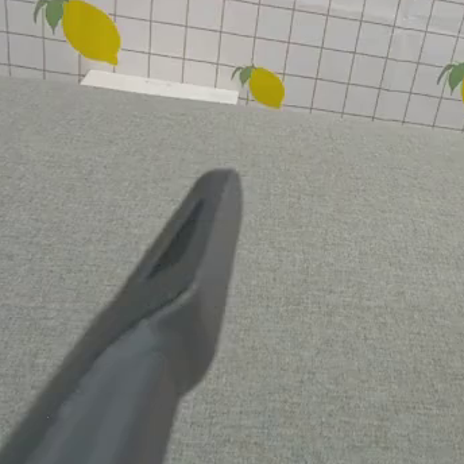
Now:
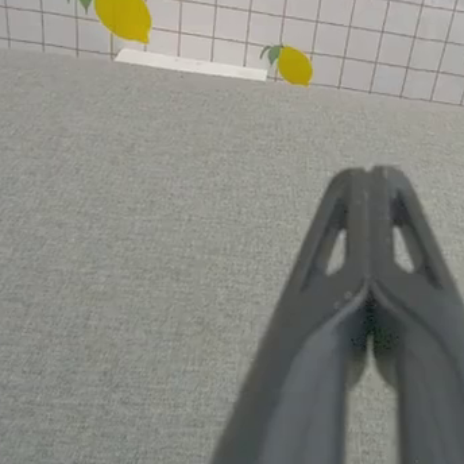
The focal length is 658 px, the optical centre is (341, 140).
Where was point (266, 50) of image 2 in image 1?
[237, 71]
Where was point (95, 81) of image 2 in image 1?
[55, 105]
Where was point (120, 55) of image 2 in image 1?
[88, 77]
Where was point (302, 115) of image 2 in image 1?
[268, 139]
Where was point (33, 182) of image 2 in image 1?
out of view
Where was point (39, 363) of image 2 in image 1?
out of view
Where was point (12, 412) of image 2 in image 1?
out of view
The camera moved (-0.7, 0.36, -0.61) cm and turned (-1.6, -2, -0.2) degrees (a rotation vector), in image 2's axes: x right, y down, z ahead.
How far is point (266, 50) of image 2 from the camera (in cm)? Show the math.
Same point in image 1: (237, 71)
Lens distortion: small
Without the rotation = (237, 71) rotated by (1.6, 2, 0.2) degrees = (260, 52)
Disparity in x = 260 - 266 = -6 px, too small to triangulate
Estimated depth ≈ 98.6 cm
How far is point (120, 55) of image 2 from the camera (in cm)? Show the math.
Same point in image 1: (88, 77)
Lens distortion: small
Without the rotation = (88, 77) rotated by (1.6, 2, 0.2) degrees = (114, 58)
Disparity in x = 114 - 120 = -6 px, too small to triangulate
Estimated depth ≈ 97.9 cm
